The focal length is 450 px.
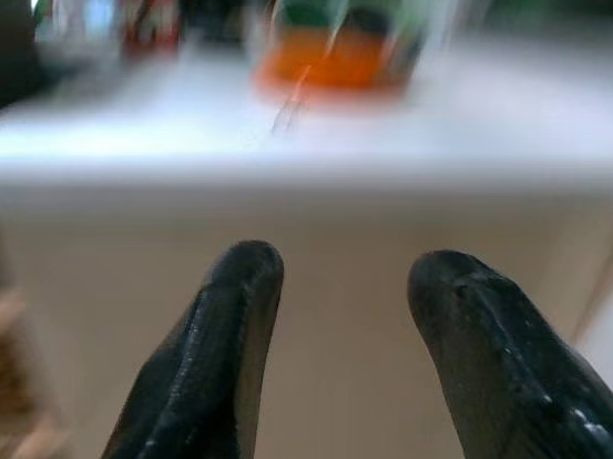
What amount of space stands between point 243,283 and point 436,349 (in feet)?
0.143

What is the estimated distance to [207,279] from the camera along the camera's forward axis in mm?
78

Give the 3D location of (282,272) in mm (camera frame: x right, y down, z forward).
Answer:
(-5, 9, 98)

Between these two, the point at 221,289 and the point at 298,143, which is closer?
the point at 221,289

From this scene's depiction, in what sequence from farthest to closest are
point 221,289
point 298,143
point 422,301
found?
point 298,143
point 422,301
point 221,289

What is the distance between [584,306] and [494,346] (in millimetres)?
403

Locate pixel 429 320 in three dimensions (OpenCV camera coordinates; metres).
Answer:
(0.025, 0.019, 0.092)

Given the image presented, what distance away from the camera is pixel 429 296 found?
3.55 inches

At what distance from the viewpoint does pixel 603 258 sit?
1.216 ft

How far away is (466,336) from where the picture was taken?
74mm

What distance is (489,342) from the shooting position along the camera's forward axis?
2.60 inches

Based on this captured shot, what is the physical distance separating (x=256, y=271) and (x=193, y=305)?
14mm

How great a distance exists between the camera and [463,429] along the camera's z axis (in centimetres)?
7.7

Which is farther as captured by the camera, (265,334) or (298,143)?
(298,143)

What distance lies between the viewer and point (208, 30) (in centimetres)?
91.1

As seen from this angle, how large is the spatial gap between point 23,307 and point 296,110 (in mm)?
302

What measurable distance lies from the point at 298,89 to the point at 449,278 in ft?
1.586

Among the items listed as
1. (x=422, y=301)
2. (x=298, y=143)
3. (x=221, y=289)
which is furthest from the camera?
(x=298, y=143)

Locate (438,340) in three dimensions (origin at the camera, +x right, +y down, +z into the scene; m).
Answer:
(0.026, 0.022, 0.088)

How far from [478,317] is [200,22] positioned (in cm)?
96.8

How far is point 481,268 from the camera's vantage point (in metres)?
0.084

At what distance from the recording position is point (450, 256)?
9.2 centimetres
